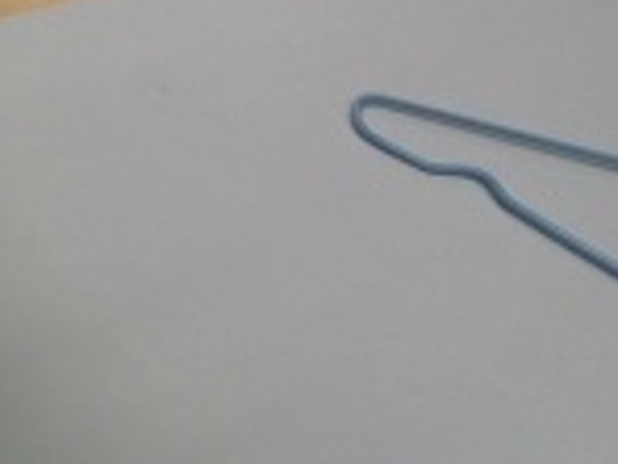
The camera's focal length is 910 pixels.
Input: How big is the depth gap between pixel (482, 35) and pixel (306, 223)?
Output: about 0.12 m
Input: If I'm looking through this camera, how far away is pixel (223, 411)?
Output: about 0.30 m
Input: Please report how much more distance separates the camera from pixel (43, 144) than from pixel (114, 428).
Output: about 0.10 m
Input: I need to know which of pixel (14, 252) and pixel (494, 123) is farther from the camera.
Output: pixel (494, 123)
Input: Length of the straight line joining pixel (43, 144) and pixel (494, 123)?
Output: about 0.21 m
